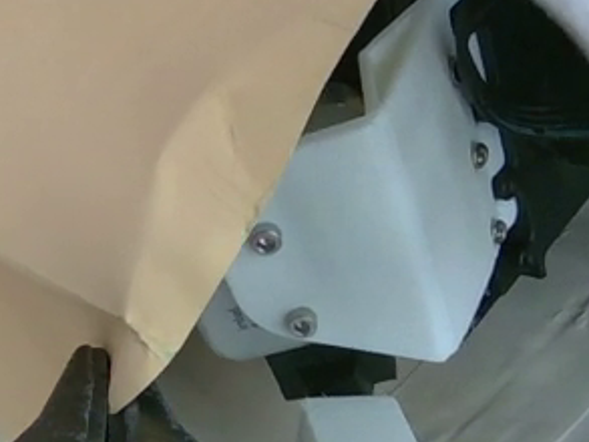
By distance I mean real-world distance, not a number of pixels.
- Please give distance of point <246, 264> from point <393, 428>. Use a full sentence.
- Measured point to point, point <246, 264> and point <393, 428> are 1.6 in apart.
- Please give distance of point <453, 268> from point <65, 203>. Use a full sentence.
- Measured point to point, point <453, 268> and point <65, 203> are 2.8 in apart.
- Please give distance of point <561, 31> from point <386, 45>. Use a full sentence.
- Measured point to point, point <561, 31> and point <386, 45> are 1.5 in apart.
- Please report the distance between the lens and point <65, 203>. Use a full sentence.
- The distance between the lens and point <65, 203> is 5.5 in.
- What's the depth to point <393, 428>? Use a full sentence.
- In this image, the depth of point <393, 428> is roughly 6.3 in.
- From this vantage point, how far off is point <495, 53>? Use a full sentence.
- The distance from the camera to point <495, 53> is 7.2 in.
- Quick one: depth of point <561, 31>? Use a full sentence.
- Seen from the camera, point <561, 31> lies at a depth of 7.0 in.
